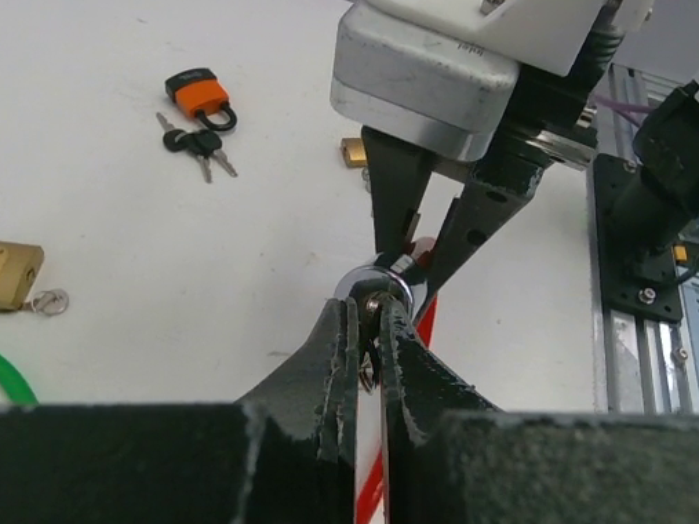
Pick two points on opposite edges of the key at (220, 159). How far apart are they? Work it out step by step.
True size ≈ 5.0 cm
Edges: (200, 131), (232, 176)
Size in pixels = √((232 - 200)² + (176 - 131)²) = 55 px
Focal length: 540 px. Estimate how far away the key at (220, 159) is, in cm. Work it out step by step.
Distance = focal length × true size / size in pixels = 540 × 5.0 / 55 = 49.1 cm
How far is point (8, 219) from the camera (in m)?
0.398
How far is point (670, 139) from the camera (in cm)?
41.8
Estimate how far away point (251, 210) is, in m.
0.446
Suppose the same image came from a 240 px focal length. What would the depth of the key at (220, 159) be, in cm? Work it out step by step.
Distance = focal length × true size / size in pixels = 240 × 5.0 / 55 = 21.8 cm
